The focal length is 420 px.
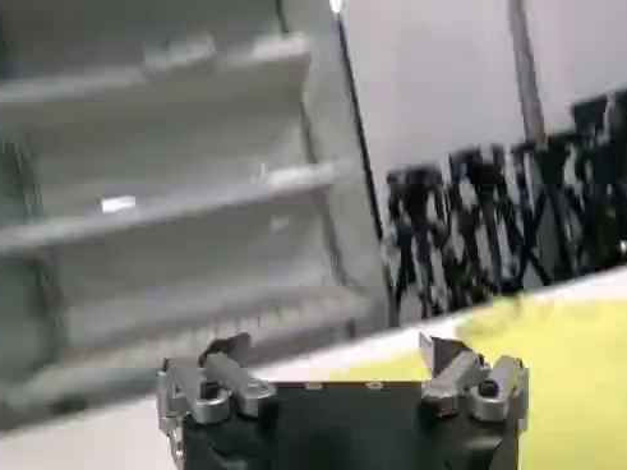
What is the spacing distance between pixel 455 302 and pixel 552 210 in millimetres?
556

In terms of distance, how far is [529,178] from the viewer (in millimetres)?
1592

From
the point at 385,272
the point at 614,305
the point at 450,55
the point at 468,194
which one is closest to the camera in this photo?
the point at 614,305

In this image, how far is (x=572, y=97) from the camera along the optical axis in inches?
76.20

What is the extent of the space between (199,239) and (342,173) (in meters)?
0.551

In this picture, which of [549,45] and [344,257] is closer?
[344,257]

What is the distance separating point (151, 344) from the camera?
112.7cm

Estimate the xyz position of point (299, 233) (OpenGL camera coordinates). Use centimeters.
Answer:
(-4.9, 0.6, -145.8)

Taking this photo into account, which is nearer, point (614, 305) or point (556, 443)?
point (556, 443)

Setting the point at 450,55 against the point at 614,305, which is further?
the point at 450,55

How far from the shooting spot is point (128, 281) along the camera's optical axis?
4.422 feet

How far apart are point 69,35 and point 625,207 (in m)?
1.948

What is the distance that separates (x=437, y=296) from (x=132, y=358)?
0.856 metres

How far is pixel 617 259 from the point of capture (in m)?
1.296

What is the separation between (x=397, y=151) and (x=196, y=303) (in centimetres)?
98.6

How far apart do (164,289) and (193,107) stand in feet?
1.970

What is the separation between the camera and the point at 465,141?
180.6 cm

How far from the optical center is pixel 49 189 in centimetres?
131.5

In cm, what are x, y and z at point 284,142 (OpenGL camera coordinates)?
(-10.3, 32.3, -147.9)

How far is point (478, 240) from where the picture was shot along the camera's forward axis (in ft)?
4.567

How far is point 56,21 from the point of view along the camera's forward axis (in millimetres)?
1311

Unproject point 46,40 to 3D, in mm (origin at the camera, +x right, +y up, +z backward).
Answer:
(-839, 612, -1315)

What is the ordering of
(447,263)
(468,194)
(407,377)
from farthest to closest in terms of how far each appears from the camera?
(468,194) → (447,263) → (407,377)
